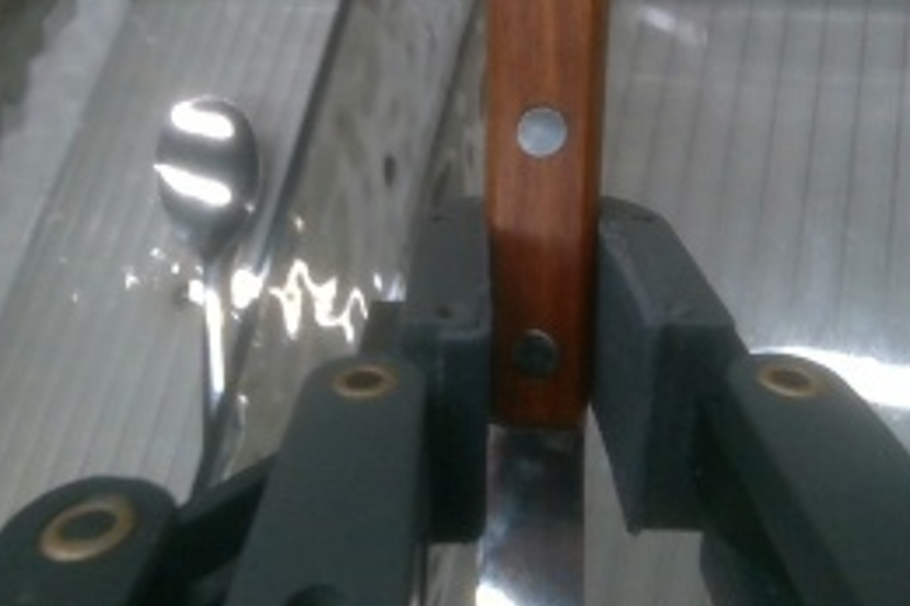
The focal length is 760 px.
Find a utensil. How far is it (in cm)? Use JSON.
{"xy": [540, 50], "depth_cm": 8.0}
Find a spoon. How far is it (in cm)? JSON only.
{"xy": [204, 162], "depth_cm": 23.4}
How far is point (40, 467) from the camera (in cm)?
23.3
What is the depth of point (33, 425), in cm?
24.0
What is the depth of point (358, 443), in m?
0.061
